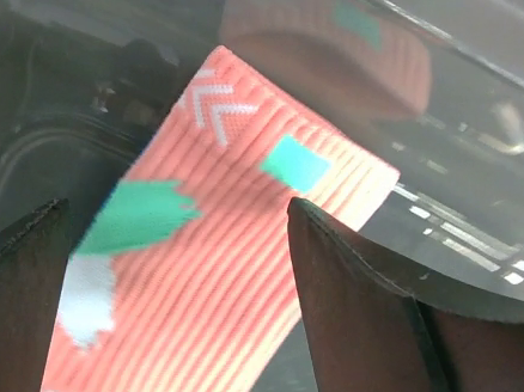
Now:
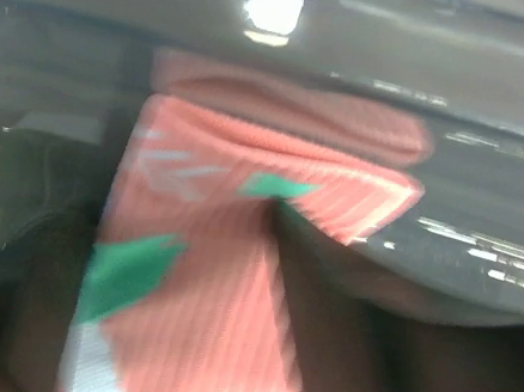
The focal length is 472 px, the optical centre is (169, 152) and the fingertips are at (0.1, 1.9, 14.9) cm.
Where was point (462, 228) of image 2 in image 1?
[409, 186]
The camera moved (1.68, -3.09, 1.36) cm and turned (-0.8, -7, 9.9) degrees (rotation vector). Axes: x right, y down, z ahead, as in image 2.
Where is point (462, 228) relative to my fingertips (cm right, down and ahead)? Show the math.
Match in image 1: (409, 186)
Lens distortion: small
Without the rotation = (409, 186) rotated by (0.8, 7, -9.9) degrees = (488, 132)
Parallax in y = 132 - 228 = -96 px
Pixels from centre = 132 - 152 = -20 px
Depth = (focal length * move down - pixels from centre * move ahead) / parallax = (472 * (-3.09) - (-20) * 1.36) / (-96) = (-1458.48 - (-27.2)) / (-96) = -1431.28 / (-96) = 14.9 cm
Right of the camera: about 9.4 cm
Down from the camera: about 2.5 cm
Offset = (right, down, depth) - fingertips = (9.4, 2.5, 14.9) - (0.1, 1.9, 14.9) = (9.3, 0.6, 0.0) cm
Between the fingers? no
